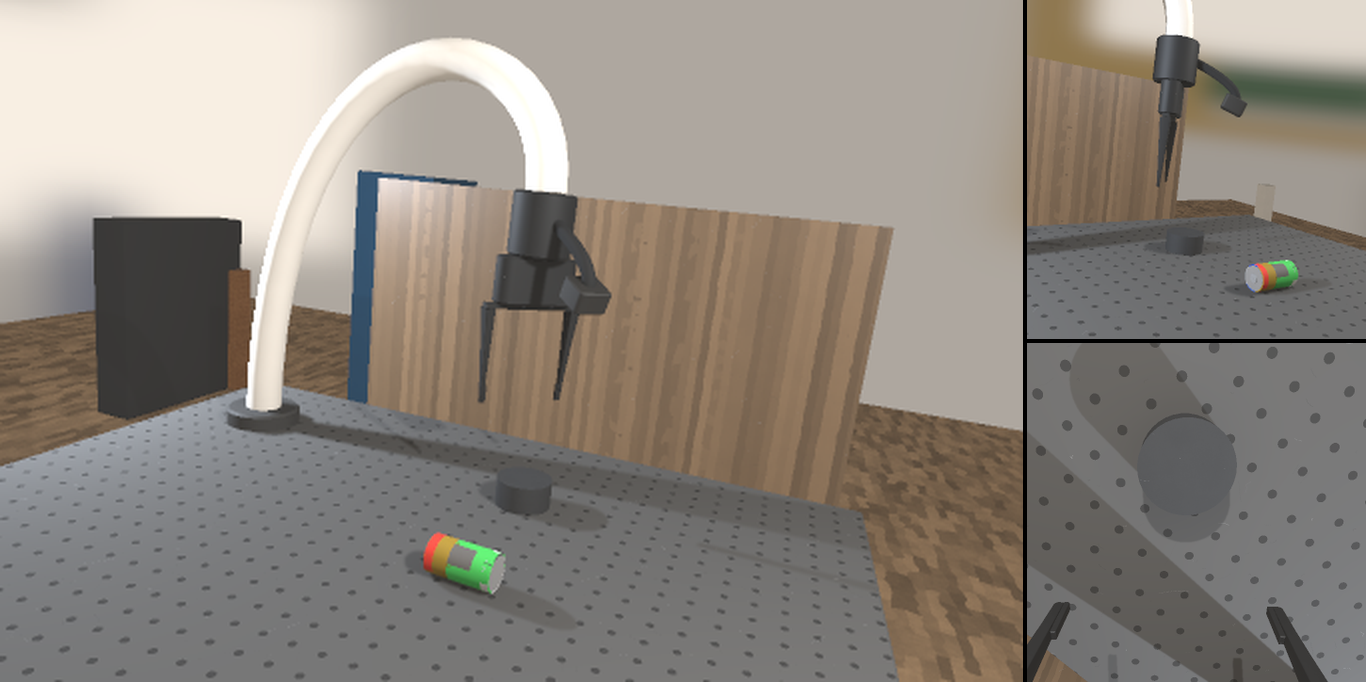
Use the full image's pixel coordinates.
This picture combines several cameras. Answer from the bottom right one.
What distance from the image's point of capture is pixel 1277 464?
22.9 centimetres

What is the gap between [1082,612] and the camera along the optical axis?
258mm

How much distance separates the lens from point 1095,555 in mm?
241

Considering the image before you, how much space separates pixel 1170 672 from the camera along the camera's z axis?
0.946ft

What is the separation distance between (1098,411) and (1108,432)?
1.4cm

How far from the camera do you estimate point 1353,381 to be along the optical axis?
214mm

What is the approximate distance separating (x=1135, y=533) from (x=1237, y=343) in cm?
14.0

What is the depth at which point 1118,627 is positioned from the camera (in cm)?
26.6

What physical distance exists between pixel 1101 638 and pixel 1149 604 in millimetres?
53

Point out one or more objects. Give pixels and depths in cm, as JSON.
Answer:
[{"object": "cap", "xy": [1186, 464], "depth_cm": 19.4}]

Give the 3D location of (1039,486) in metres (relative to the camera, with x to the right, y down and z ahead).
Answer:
(-0.108, -0.018, 0.218)

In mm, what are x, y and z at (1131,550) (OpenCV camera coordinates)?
(-48, 28, 242)

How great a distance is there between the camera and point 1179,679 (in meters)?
0.292

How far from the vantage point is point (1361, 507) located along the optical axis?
24.7 cm
